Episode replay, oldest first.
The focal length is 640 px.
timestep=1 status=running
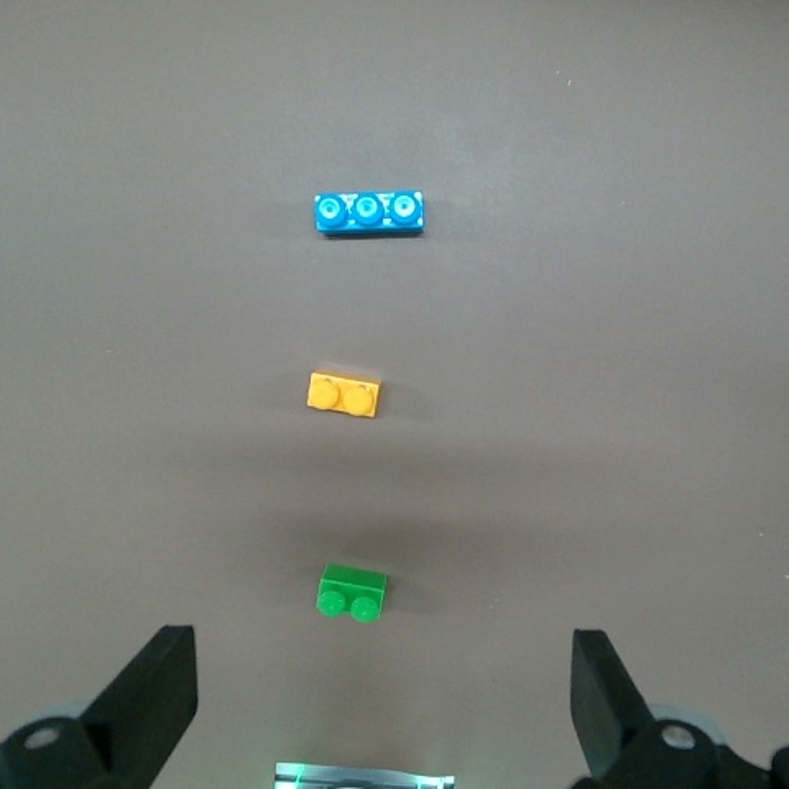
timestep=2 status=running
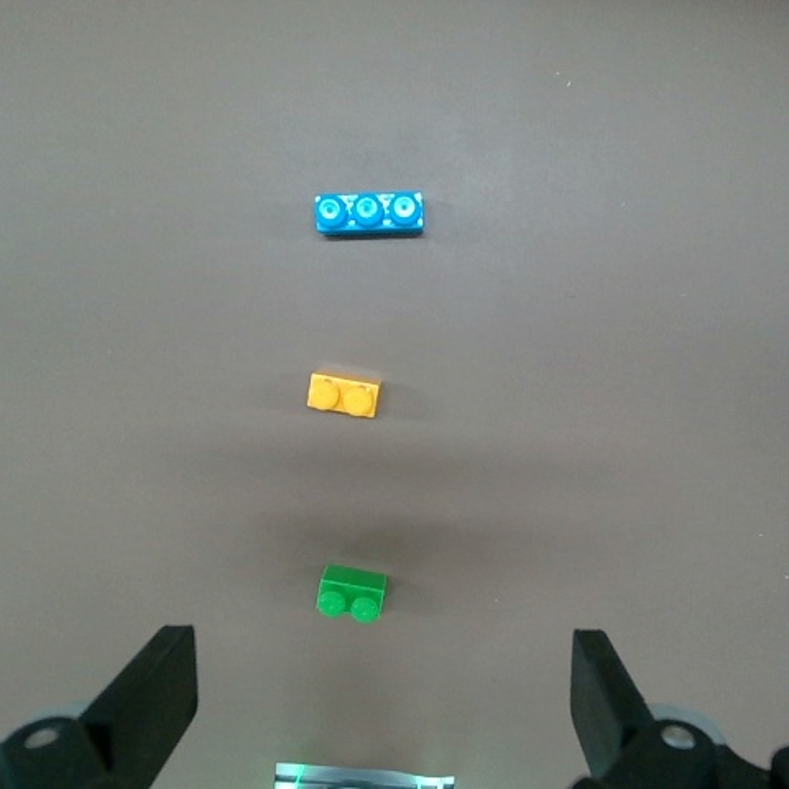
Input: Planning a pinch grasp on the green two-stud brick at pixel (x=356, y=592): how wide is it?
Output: 63 millimetres
